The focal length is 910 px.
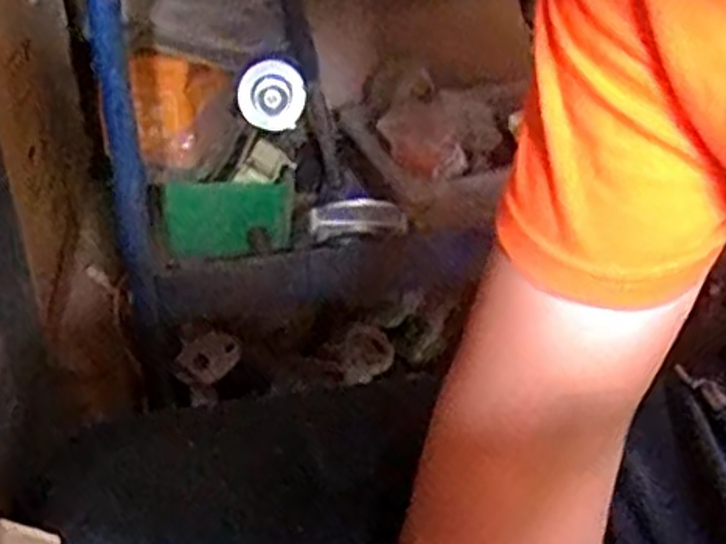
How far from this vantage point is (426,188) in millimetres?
763

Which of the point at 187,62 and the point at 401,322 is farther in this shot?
the point at 401,322

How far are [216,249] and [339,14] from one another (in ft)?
0.818

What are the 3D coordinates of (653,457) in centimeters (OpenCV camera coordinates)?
(12.3, 7.9, 39.3)

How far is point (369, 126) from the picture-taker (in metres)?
0.834

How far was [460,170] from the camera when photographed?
2.585ft

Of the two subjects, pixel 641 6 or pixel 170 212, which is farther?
pixel 170 212

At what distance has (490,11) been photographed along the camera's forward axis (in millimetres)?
924

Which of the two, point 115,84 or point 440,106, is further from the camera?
point 440,106

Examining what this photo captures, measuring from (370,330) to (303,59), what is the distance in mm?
271

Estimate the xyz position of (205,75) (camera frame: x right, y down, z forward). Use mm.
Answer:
(-127, -159, 733)

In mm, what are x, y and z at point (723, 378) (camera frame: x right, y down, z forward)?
(168, 50, 435)

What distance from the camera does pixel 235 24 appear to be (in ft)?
2.322

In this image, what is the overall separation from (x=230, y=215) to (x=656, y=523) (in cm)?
47.5

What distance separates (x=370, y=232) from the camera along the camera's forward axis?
750mm

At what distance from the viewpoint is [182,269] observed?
0.753m

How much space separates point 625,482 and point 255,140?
44.5 centimetres

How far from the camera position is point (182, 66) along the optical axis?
2.360 ft

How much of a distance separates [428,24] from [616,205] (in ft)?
2.017

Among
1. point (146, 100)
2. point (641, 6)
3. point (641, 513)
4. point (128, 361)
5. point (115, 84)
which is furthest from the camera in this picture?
point (128, 361)

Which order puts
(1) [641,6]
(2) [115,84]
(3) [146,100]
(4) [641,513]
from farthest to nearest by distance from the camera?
(3) [146,100], (2) [115,84], (4) [641,513], (1) [641,6]

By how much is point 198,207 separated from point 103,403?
200mm

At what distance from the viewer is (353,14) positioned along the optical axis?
84.8 centimetres
